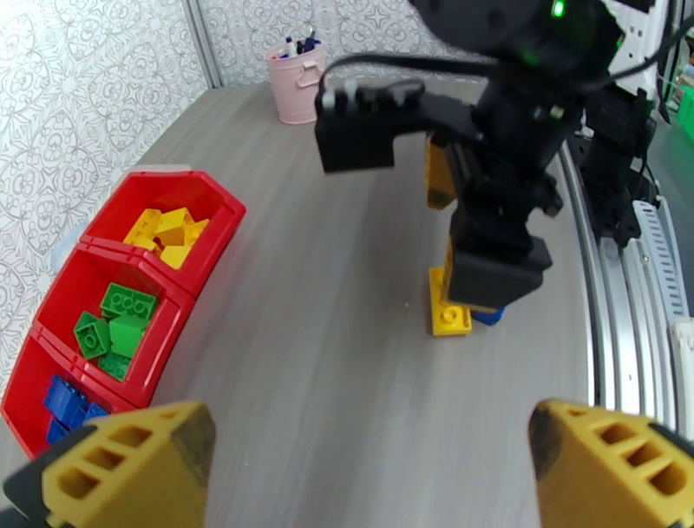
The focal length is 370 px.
1. Where is the red tray at (191, 189) left-right relative to the gripper fingers, and how far?
Best guess: 19.7 cm left.
2. Where does the small green plastic brick at (90, 328) sit, left or right, with respect to the gripper?
Confirmed: left.
3. Give the along-axis distance from the fingertip plane to the red tray at (191, 189).
Around 30.8 cm to go.
4. What's the remaining forward stroke to the small green plastic brick at (90, 328)?
15.5 cm in the pointing direction.
